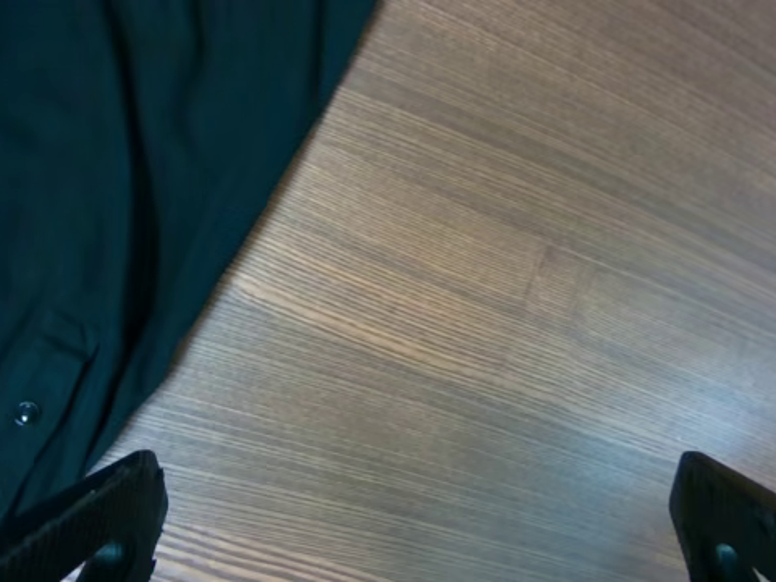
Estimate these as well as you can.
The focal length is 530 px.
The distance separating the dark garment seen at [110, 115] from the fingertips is 254 mm.
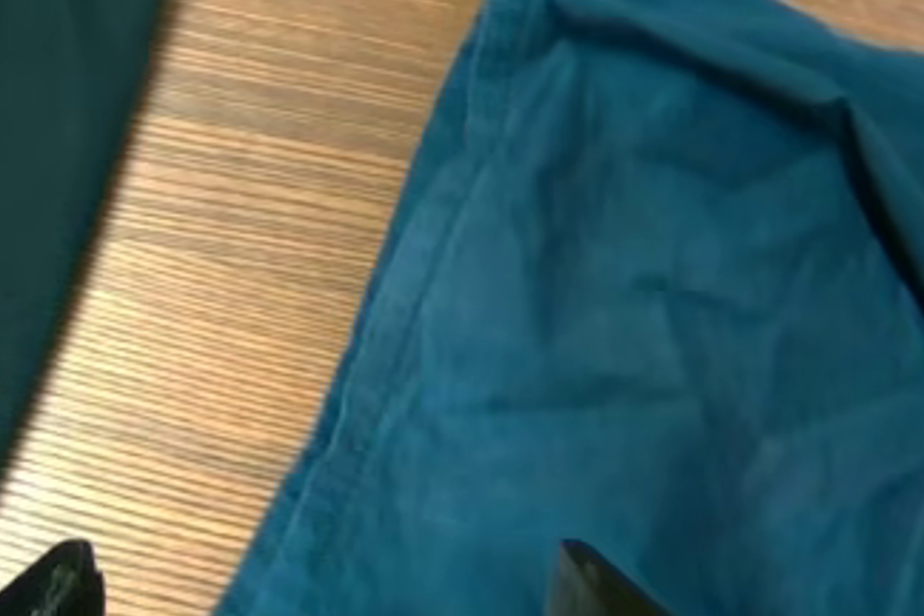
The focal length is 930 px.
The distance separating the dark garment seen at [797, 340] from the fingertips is 213 mm.
